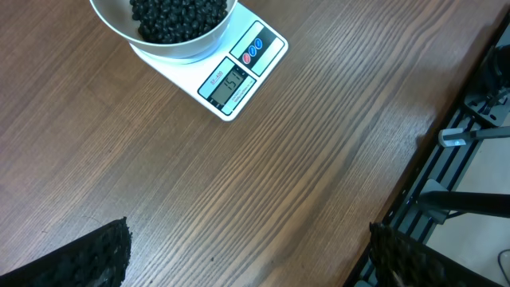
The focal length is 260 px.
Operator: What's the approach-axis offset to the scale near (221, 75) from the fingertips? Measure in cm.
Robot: 29.1cm
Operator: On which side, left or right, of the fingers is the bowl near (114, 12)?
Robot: left
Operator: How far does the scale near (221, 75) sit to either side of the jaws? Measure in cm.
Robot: left 4.7cm
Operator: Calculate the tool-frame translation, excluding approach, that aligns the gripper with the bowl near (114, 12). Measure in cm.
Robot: left 16.7cm / up 7.9cm
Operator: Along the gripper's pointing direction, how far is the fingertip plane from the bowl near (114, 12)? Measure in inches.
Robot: 10.5in
